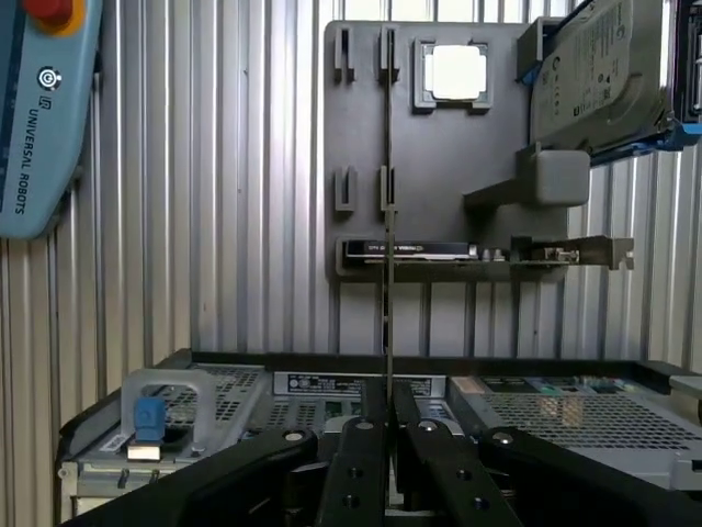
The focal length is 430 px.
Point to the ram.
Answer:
[388,220]

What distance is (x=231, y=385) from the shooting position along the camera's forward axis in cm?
31.8

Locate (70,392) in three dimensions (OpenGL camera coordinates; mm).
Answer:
(-239, -106, -366)

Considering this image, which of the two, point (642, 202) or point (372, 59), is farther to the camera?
point (642, 202)

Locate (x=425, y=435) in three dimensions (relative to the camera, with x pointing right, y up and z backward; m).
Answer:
(0.018, -0.040, -0.103)

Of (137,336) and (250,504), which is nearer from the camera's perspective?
(250,504)

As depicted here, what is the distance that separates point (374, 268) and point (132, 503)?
29.2 cm

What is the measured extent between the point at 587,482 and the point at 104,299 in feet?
1.238

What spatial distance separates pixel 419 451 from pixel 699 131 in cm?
21.7

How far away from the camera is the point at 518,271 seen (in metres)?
0.367

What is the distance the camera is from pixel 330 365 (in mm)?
358

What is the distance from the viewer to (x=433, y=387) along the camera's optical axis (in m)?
0.358

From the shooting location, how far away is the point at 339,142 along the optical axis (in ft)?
1.176

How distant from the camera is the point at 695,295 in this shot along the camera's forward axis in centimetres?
38.3

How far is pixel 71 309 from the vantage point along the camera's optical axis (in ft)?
1.186

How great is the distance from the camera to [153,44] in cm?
35.6

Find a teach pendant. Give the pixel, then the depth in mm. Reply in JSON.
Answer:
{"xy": [34, 109], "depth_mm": 313}

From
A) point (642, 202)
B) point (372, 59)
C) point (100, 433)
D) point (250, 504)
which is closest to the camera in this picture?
point (250, 504)

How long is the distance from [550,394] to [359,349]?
155mm
